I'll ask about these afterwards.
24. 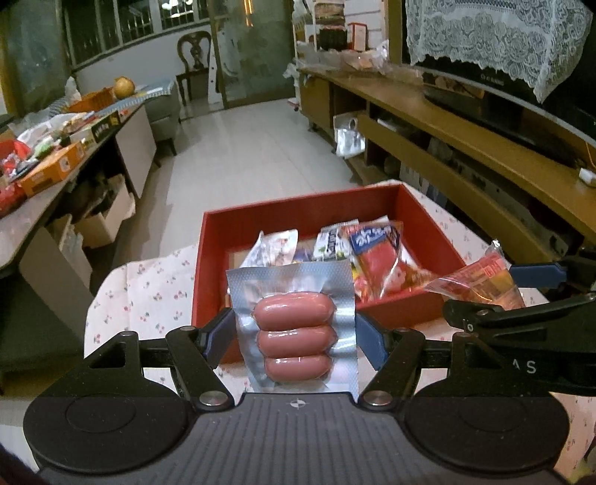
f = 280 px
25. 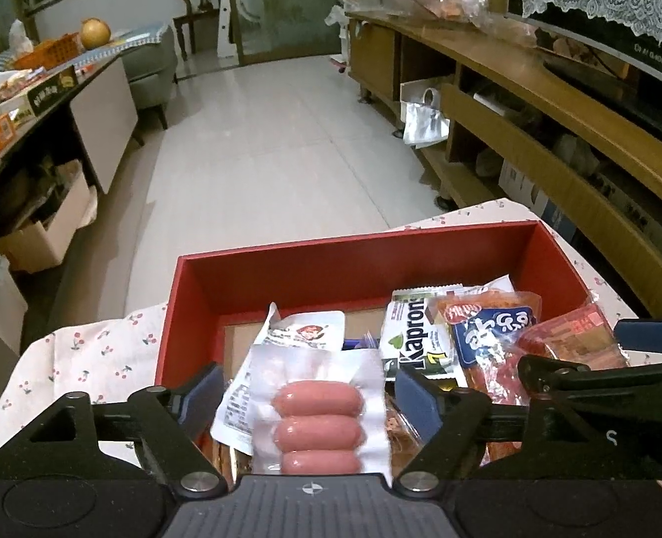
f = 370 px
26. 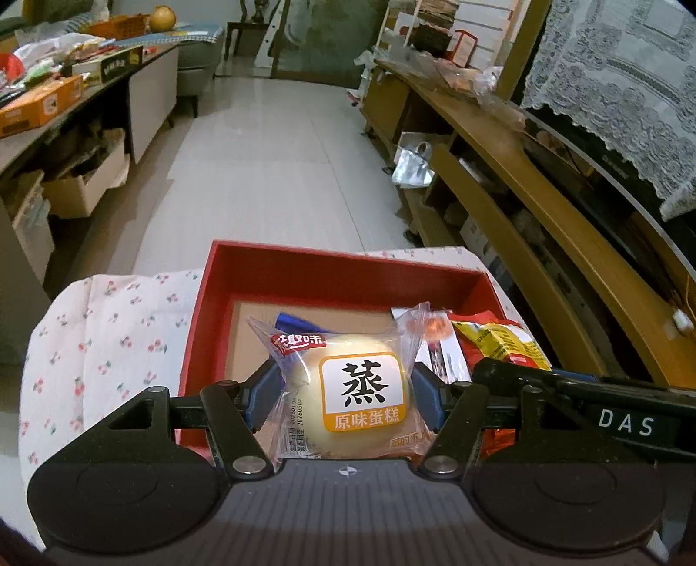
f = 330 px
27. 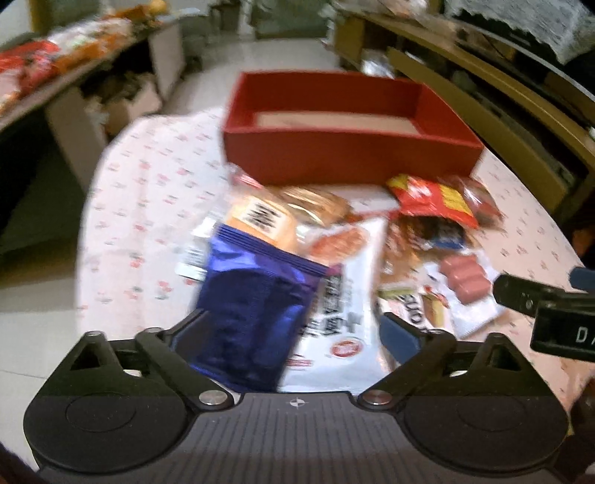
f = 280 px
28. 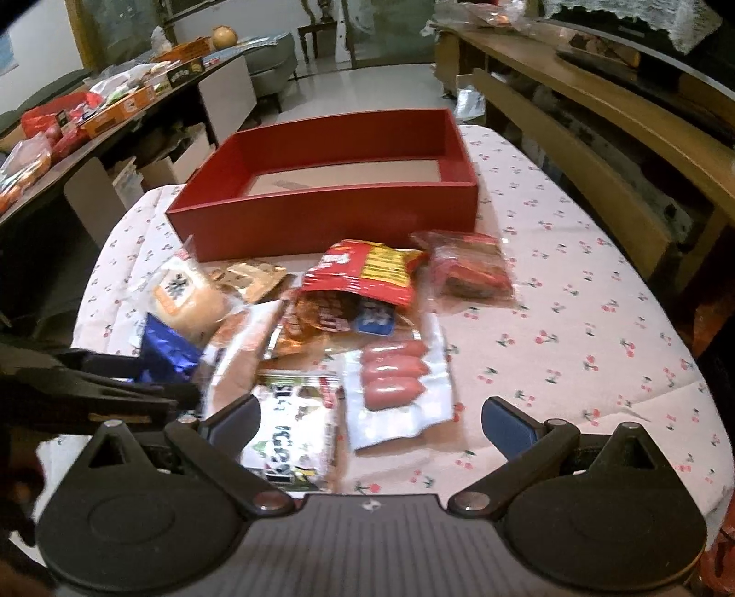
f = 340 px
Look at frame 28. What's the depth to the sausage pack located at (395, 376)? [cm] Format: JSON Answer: {"result_cm": 21.2}
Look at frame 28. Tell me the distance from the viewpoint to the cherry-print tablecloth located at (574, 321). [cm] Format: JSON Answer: {"result_cm": 23.9}
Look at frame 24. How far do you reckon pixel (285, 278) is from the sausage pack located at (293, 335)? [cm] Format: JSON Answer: {"result_cm": 3.1}
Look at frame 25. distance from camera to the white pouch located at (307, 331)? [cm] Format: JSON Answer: {"result_cm": 20.6}
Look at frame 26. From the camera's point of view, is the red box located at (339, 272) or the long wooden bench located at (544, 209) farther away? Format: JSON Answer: {"result": "long wooden bench"}
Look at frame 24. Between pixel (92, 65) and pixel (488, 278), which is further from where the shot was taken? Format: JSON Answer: {"result": "pixel (92, 65)"}
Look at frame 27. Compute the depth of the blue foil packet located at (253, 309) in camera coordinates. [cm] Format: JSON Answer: {"result_cm": 17.2}
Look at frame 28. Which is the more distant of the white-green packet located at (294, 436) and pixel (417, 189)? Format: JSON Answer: {"result": "pixel (417, 189)"}
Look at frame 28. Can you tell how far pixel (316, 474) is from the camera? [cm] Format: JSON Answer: {"result_cm": 17.5}
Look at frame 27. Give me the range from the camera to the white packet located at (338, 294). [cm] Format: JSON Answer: {"result_cm": 18.6}
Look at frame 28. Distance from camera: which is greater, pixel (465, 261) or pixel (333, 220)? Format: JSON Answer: {"result": "pixel (333, 220)"}
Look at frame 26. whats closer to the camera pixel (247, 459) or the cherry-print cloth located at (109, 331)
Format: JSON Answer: {"result": "pixel (247, 459)"}
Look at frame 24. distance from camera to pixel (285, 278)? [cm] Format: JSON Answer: {"result_cm": 15.1}
